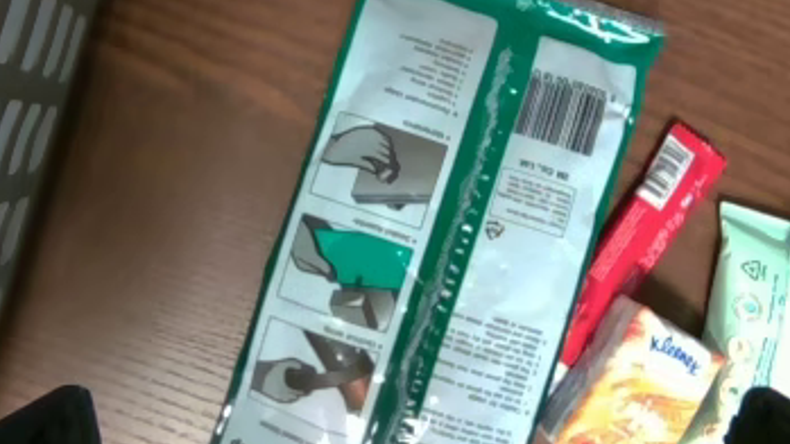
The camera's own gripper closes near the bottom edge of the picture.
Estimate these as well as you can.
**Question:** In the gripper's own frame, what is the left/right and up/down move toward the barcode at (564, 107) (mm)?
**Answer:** The in-plane displacement from the gripper axis to the barcode at (564, 107) amounts to 69 mm right and 49 mm down.

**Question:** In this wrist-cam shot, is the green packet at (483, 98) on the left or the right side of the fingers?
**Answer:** right

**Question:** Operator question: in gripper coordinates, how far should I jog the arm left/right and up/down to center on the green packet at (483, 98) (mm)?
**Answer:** It's 32 mm right and 45 mm down in the gripper's frame.

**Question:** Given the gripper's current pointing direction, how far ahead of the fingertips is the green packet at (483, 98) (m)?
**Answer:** About 0.235 m along the axis.

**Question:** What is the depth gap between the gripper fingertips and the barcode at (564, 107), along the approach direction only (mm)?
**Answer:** 236 mm from the fingertips.

